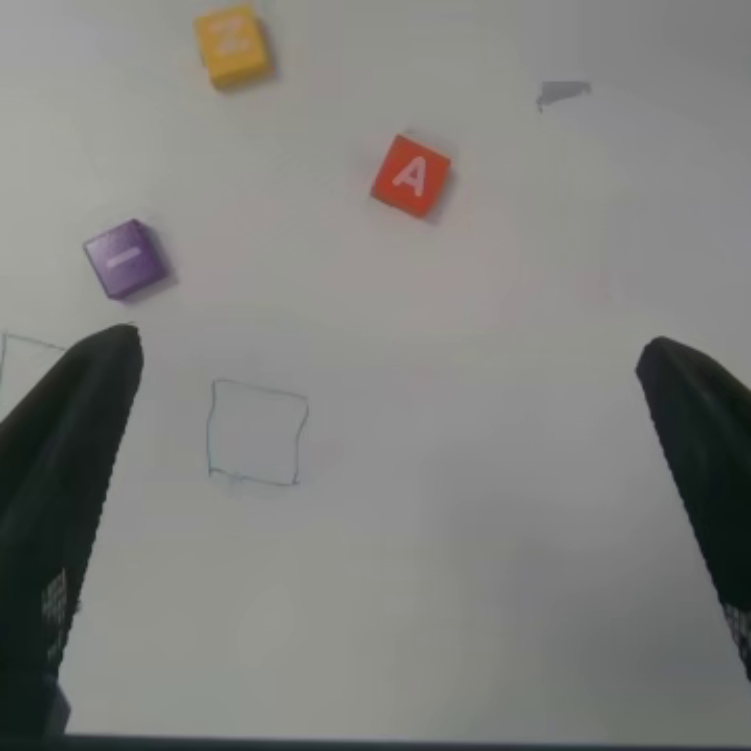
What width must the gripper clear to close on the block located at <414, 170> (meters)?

0.032

